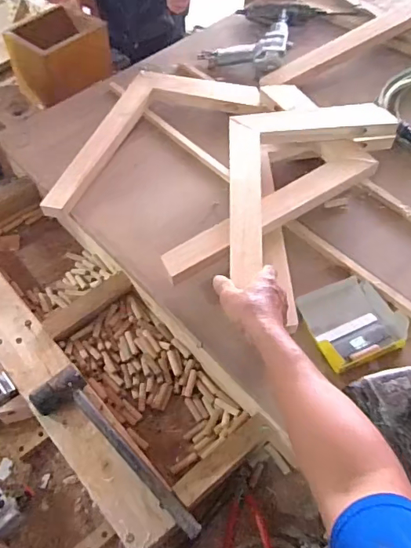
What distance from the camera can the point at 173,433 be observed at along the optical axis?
0.77 metres

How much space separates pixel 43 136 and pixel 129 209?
344 millimetres

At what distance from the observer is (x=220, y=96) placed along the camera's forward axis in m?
1.06

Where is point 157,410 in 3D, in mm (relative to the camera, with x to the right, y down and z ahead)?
(-86, 242, 793)

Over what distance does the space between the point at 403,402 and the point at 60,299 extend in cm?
64.0

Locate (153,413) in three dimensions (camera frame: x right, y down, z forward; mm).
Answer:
(-93, 247, 790)

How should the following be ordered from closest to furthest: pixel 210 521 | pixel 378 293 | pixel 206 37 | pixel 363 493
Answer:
1. pixel 363 493
2. pixel 210 521
3. pixel 378 293
4. pixel 206 37

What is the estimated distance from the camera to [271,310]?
62.6 centimetres

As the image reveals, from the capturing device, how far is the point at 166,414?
0.79m

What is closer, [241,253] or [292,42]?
[241,253]

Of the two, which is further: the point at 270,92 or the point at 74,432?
the point at 270,92

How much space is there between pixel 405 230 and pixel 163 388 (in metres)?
0.52

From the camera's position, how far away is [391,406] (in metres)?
0.62

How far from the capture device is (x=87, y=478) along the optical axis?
26.50 inches

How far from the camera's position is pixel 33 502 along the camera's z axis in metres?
0.69

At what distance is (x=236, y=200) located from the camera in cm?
81.2

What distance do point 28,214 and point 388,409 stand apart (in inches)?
33.37

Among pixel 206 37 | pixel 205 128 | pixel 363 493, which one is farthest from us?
pixel 206 37

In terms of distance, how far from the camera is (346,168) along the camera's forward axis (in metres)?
0.90

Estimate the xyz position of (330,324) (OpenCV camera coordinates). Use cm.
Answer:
(20.5, 8.7, 78.6)

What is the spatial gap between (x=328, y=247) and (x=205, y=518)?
513 mm

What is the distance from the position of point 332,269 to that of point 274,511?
420mm
